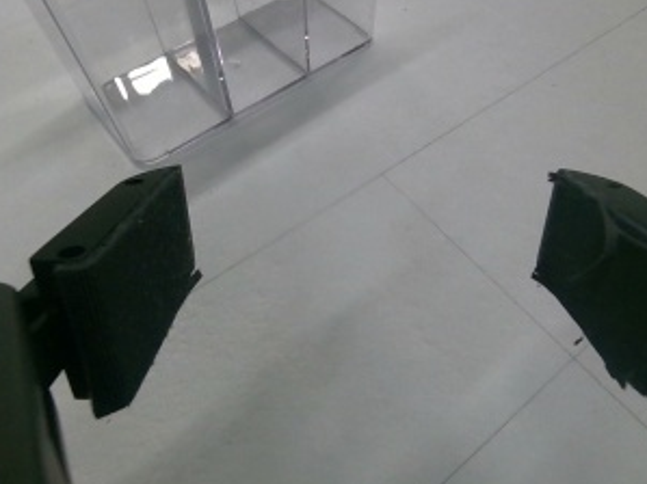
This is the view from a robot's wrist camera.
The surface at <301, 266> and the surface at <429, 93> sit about 4 inches from each other.
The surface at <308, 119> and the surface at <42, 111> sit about 5 inches from each other.
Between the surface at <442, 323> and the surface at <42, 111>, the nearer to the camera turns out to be the surface at <442, 323>.
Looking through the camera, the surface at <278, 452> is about 5 inches away.
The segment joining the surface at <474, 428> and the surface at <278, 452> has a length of 2 inches.
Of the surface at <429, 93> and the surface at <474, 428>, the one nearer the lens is the surface at <474, 428>.
